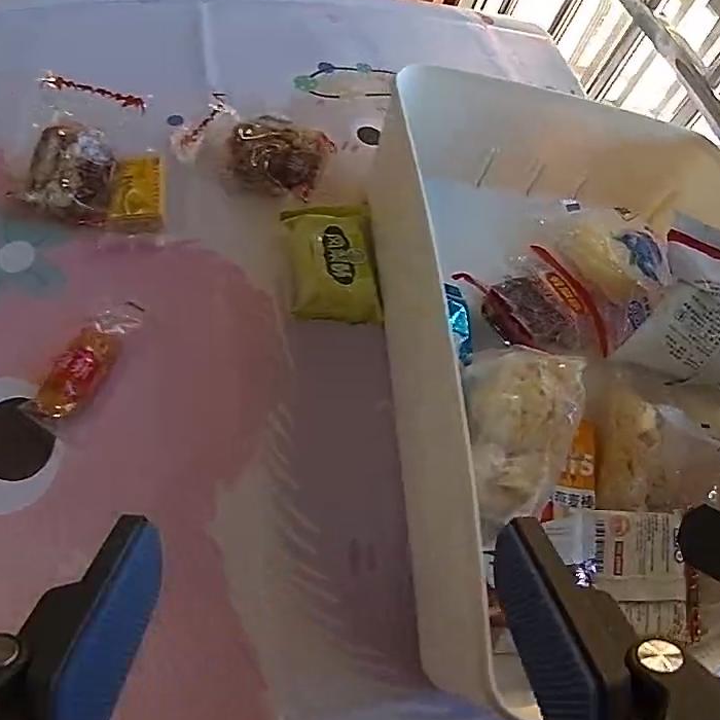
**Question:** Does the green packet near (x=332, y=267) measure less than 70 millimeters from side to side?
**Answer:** yes

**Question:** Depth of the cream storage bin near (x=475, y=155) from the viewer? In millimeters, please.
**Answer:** Its depth is about 371 millimeters.

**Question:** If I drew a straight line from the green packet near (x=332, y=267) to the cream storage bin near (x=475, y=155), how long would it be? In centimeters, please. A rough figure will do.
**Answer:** Estimated: 13 centimeters.

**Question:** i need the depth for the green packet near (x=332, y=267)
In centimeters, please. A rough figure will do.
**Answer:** It's 33 centimeters away.

